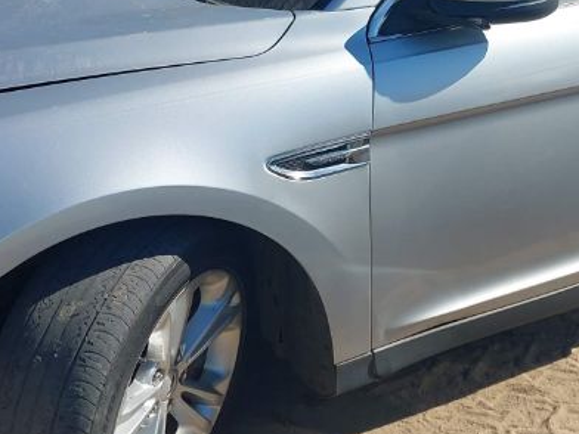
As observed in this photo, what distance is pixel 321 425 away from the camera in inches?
120

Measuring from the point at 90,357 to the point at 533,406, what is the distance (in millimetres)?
1469

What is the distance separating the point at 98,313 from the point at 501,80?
113 centimetres

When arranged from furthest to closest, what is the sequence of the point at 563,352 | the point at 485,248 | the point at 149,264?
1. the point at 563,352
2. the point at 485,248
3. the point at 149,264

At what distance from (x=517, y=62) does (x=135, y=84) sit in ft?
3.21

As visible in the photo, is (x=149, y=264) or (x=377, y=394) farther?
(x=377, y=394)

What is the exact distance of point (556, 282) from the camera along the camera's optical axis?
9.75ft

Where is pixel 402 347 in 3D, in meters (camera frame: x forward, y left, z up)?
(2.76, -0.30, -0.34)

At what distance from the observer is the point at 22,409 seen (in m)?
2.26

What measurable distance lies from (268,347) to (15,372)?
101 cm

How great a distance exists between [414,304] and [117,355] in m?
0.81

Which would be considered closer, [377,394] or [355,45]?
[355,45]

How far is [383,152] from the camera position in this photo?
98.0 inches

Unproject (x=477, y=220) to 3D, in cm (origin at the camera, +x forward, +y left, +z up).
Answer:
(271, -49, -1)

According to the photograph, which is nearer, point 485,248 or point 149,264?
point 149,264

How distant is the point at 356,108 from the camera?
2.43m

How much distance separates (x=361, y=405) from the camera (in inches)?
124

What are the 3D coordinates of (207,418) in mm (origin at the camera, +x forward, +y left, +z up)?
(2716, 198, -499)

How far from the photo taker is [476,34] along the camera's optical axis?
2592 millimetres

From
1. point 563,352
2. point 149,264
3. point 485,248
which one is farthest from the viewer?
point 563,352

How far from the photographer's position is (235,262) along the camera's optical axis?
99.7 inches

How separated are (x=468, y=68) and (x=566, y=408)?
1.17 m

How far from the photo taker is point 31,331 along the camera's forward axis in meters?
2.25
